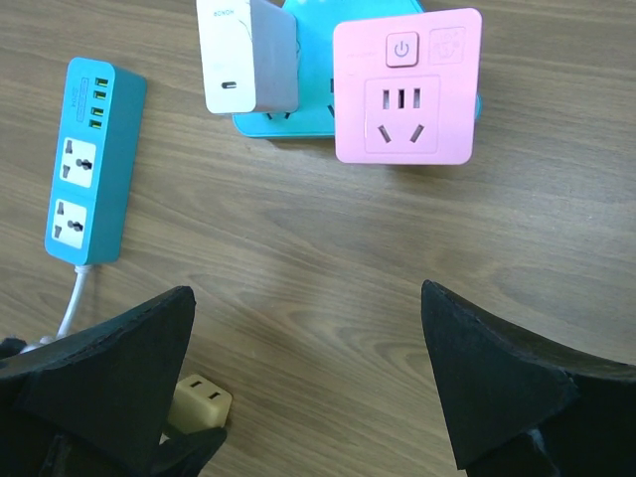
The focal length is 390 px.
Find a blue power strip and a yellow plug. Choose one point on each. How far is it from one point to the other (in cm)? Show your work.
Blue power strip: at (104, 94), depth ≈ 29.4 cm
Yellow plug: at (200, 407), depth ≈ 28.6 cm
Gap in the image plane ≈ 24.5 cm
Depth gap = 29.4 - 28.6 = 0.8 cm
Distance = sqrt(gap in the image plane^2 + depth gap^2) = sqrt(24.5^2 + 0.8^2) = 24.5 cm
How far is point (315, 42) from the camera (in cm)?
22.4
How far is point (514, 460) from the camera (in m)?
0.078
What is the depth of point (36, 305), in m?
0.375
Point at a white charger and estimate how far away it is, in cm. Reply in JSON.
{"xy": [245, 35], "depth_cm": 18.0}
